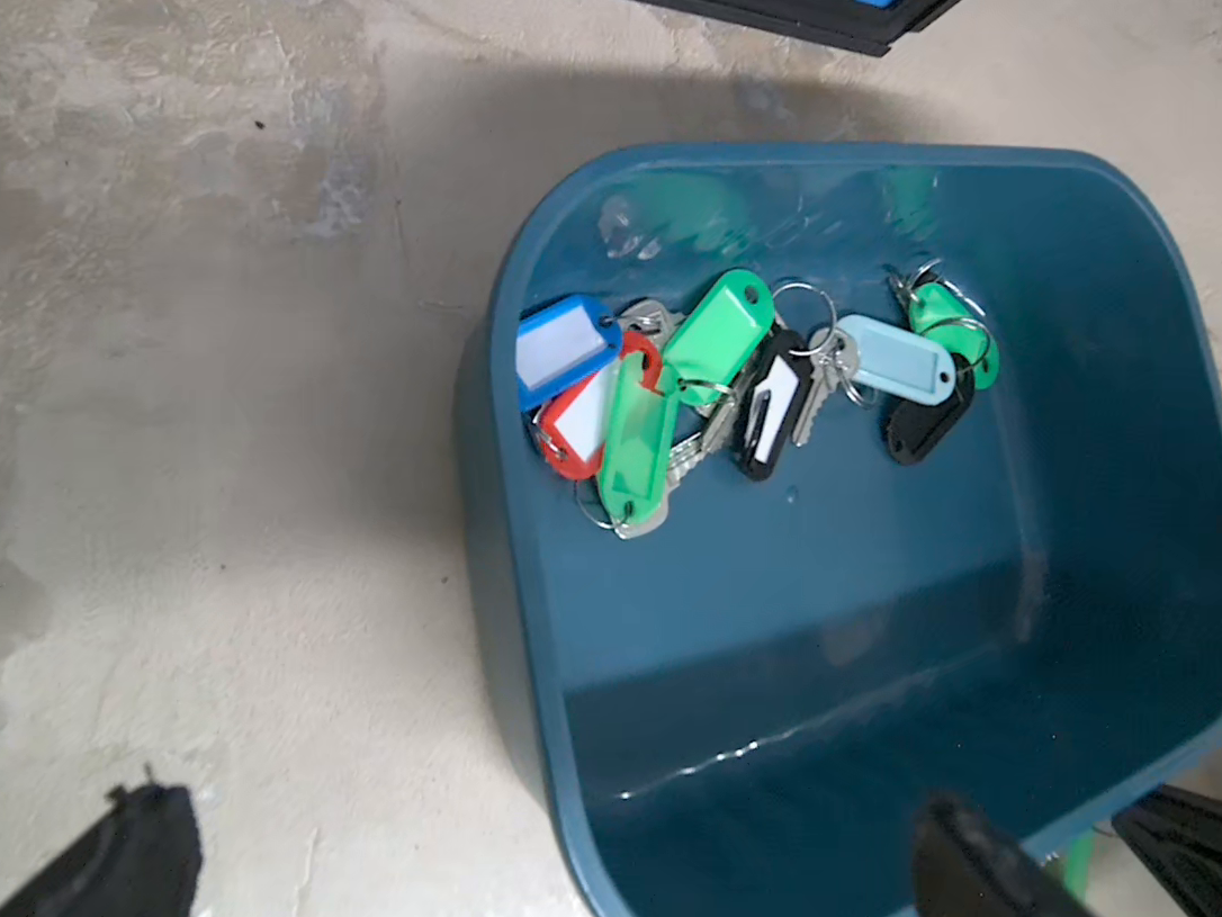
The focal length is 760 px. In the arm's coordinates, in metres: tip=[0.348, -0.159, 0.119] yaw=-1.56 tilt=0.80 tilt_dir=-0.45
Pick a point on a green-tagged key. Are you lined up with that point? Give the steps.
Green-tagged key: pixel (942, 320)
Spot straight below the gripper: (381, 709)
Offset right in the picture ~ 0.195 m
Offset up in the picture ~ 0.114 m
Picture right, in the arm's axes = (cos(yaw), sin(yaw)) = (cos(-1.56), sin(-1.56)) = (0.011, -1.000)
Picture up, in the arm's axes = (-sin(yaw), cos(yaw)) = (1.000, 0.011)
Move = offset right * picture right + offset up * picture up = 0.195 * (0.011, -1.000) + 0.114 * (1.000, 0.011) = (0.116, -0.194) m
New position = tip + move = (0.348, -0.159) + (0.116, -0.194) = (0.464, -0.353) m
Distance to move = sqrt(0.116**2 + (-0.194)**2) = 0.226 m
Lined up (within 0.02 m)? 0.226 >= 0.02, so no
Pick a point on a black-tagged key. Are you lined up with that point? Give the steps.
Black-tagged key: pixel (778, 367)
Spot straight below the gripper: (381, 709)
Offset right in the picture ~ 0.119 m
Offset up in the picture ~ 0.090 m
Picture right, in the arm's axes = (cos(yaw), sin(yaw)) = (cos(-1.56), sin(-1.56)) = (0.011, -1.000)
Picture up, in the arm's axes = (-sin(yaw), cos(yaw)) = (1.000, 0.011)
Move = offset right * picture right + offset up * picture up = 0.119 * (0.011, -1.000) + 0.090 * (1.000, 0.011) = (0.091, -0.118) m
New position = tip + move = (0.348, -0.159) + (0.091, -0.118) = (0.439, -0.277) m
Distance to move = sqrt(0.091**2 + (-0.118)**2) = 0.149 m
Lined up (within 0.02 m)? 0.149 >= 0.02, so no
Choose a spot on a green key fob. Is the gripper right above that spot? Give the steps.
Green key fob: pixel (725, 329)
Spot straight below the gripper: (381, 709)
Offset right in the picture ~ 0.097 m
Offset up in the picture ~ 0.098 m
Picture right, in the arm's axes = (cos(yaw), sin(yaw)) = (cos(-1.56), sin(-1.56)) = (0.011, -1.000)
Picture up, in the arm's axes = (-sin(yaw), cos(yaw)) = (1.000, 0.011)
Move = offset right * picture right + offset up * picture up = 0.097 * (0.011, -1.000) + 0.098 * (1.000, 0.011) = (0.099, -0.096) m
New position = tip + move = (0.348, -0.159) + (0.099, -0.096) = (0.447, -0.255) m
Distance to move = sqrt(0.099**2 + (-0.096)**2) = 0.138 m
Lined up (within 0.02 m)? 0.138 >= 0.02, so no
